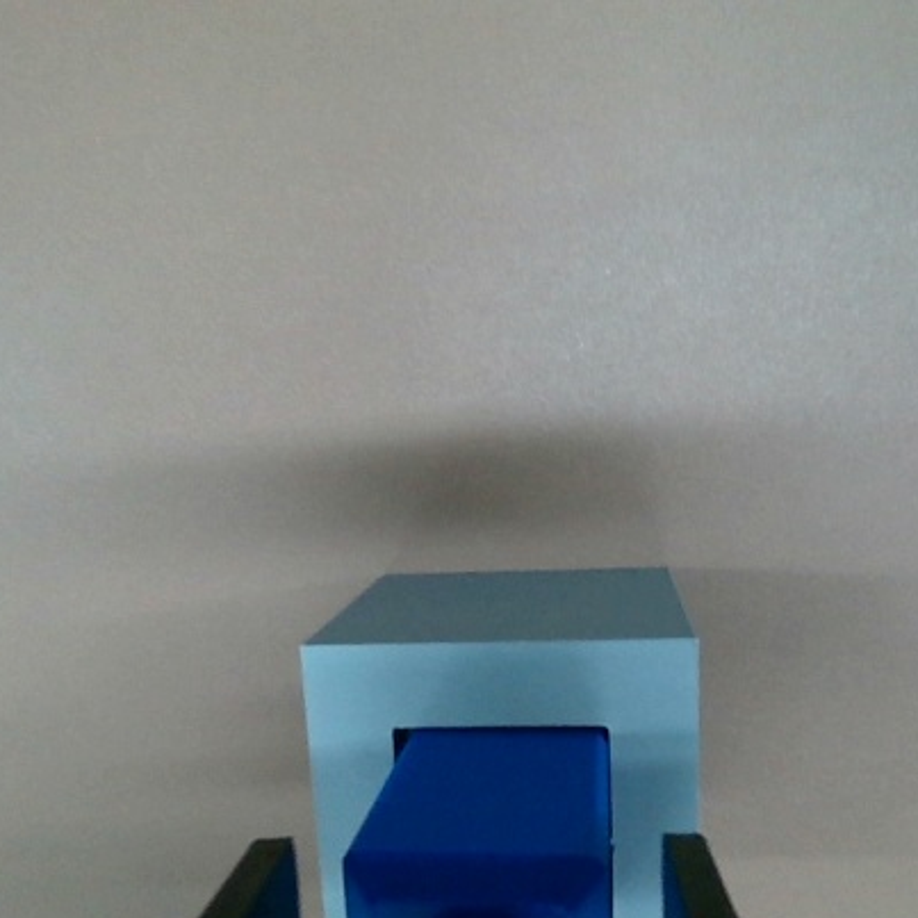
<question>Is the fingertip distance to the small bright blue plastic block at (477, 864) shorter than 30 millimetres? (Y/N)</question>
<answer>Y</answer>
